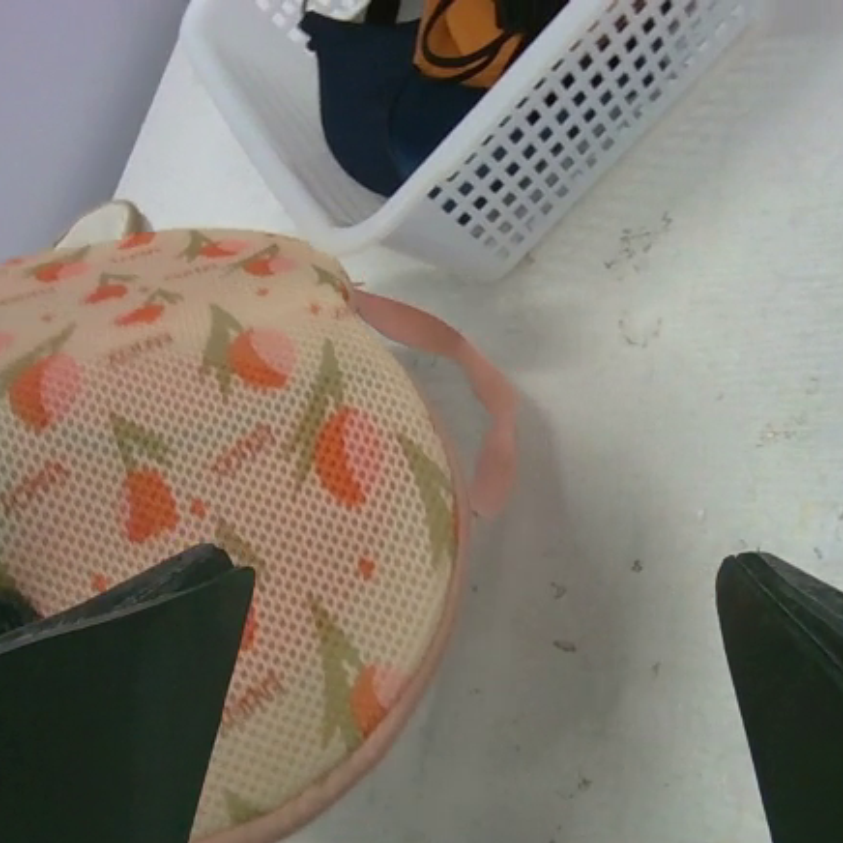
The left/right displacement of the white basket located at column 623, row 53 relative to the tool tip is 5.8 centimeters right.
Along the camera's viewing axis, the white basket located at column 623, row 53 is 35.1 centimeters out.
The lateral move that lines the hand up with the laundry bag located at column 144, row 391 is 10.9 centimeters left.
